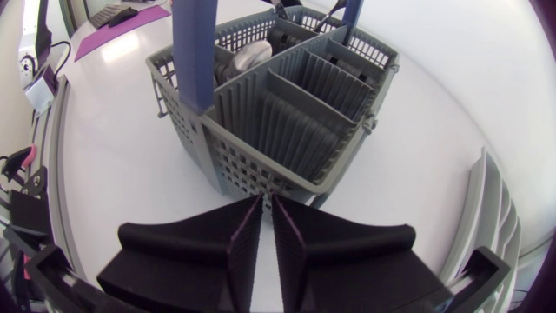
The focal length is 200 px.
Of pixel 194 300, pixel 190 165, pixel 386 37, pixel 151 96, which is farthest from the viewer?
pixel 386 37

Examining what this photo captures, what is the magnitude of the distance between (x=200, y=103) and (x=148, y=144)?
6.22 inches

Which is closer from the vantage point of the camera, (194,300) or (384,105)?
(194,300)

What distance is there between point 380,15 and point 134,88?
2.417 feet

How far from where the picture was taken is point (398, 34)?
1.571ft

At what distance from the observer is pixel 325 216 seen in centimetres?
6.3

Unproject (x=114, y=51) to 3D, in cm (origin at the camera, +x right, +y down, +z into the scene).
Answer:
(-39.0, -23.8, 33.6)

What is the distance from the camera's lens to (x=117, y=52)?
0.332 m

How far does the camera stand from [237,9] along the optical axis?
19.77 inches

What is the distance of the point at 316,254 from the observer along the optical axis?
39 millimetres

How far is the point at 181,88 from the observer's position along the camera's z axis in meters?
0.101

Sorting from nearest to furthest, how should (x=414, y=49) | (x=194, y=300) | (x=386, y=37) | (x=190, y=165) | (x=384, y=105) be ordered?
1. (x=194, y=300)
2. (x=190, y=165)
3. (x=384, y=105)
4. (x=414, y=49)
5. (x=386, y=37)

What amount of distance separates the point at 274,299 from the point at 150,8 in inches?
35.94

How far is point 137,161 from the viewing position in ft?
0.645

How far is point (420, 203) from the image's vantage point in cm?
20.3

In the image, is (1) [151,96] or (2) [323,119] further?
(1) [151,96]

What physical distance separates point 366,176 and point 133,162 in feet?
0.924

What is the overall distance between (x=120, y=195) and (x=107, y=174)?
0.127 feet

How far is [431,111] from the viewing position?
329 millimetres

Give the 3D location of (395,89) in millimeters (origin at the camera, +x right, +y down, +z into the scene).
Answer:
(265, -119, 344)

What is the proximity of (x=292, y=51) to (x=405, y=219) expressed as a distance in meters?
0.229

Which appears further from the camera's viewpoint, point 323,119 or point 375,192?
point 375,192

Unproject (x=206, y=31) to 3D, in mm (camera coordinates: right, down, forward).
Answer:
(-29, -52, 75)
